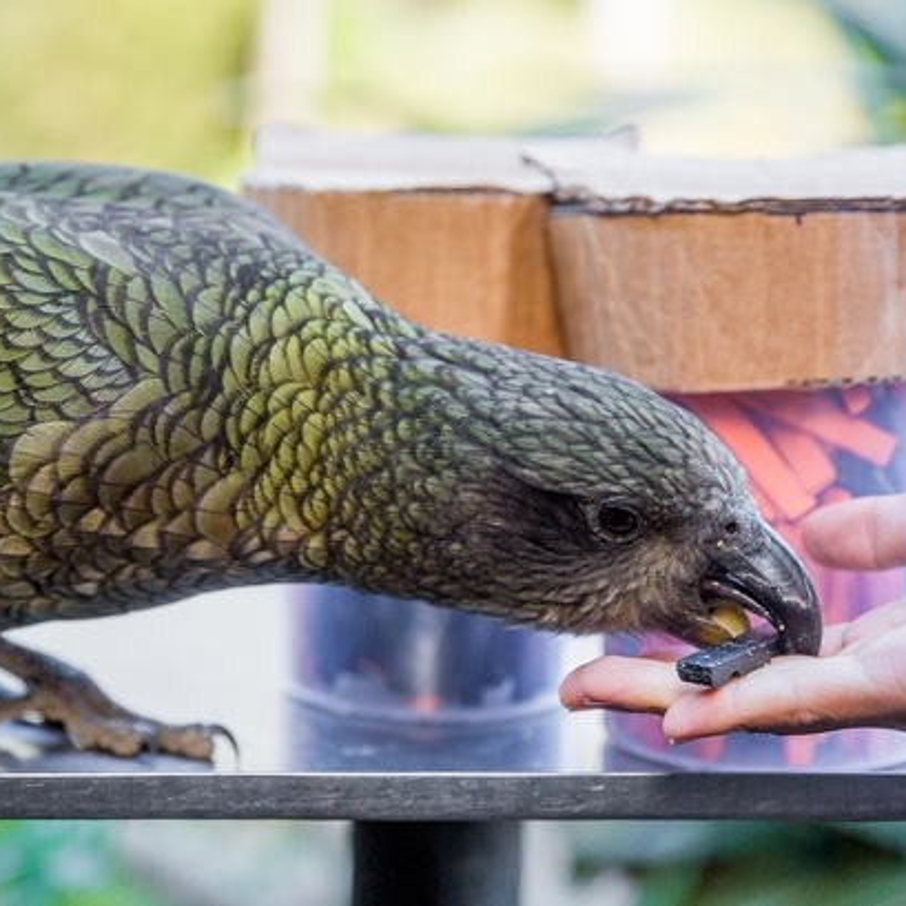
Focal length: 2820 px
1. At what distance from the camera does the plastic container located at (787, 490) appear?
0.741 m.
